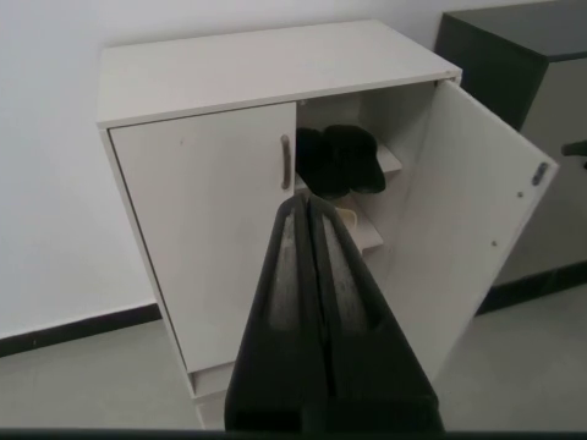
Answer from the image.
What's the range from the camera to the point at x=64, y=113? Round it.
Approximately 0.75 m.

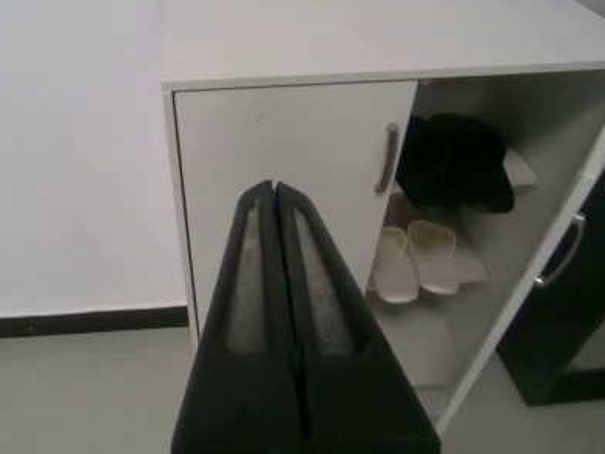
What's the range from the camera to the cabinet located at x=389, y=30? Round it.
Approximately 0.60 m.

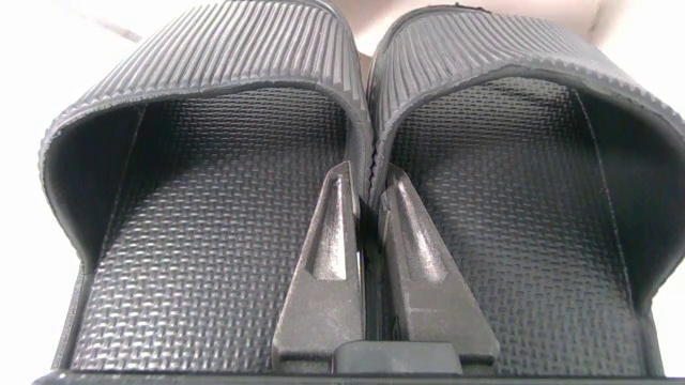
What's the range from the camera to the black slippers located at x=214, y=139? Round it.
Approximately 0.17 m.

